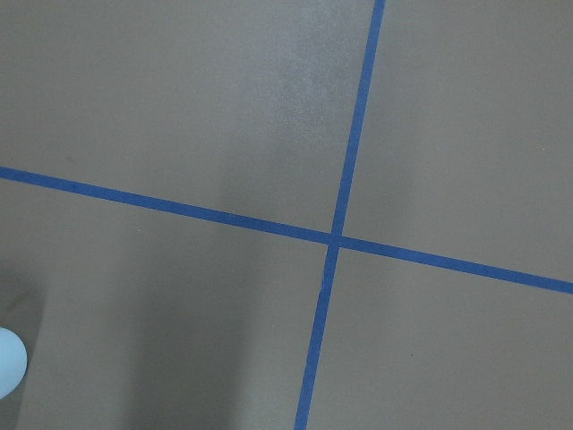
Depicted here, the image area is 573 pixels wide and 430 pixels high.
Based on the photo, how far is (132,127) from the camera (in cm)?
37.6

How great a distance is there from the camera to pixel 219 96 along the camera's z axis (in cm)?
38.3

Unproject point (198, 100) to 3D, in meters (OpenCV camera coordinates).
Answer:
(-0.082, -0.104, 0.382)

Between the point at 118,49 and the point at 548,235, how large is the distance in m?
0.43

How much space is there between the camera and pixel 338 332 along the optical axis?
35.8 cm

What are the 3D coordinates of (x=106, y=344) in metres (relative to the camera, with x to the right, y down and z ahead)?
(-0.152, 0.110, 0.348)

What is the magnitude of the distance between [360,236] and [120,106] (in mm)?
248

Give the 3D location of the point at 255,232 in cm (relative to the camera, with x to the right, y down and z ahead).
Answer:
(-2.8, 1.7, 36.7)

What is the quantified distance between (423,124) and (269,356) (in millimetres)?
253

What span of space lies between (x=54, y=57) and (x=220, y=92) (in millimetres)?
158

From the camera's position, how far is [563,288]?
0.37m

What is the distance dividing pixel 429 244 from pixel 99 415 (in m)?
0.32

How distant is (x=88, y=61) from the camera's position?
383 mm

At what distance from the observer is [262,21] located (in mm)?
396

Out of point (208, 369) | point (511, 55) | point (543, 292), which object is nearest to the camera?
point (208, 369)

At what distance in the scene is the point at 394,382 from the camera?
0.35m

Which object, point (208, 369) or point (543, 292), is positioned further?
point (543, 292)

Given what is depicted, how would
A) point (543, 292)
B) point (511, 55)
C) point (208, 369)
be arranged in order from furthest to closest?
1. point (511, 55)
2. point (543, 292)
3. point (208, 369)

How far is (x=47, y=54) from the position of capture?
0.38 m

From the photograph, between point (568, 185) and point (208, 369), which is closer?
point (208, 369)

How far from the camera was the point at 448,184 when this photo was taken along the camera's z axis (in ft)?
1.25

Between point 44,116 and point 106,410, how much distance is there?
0.861ft
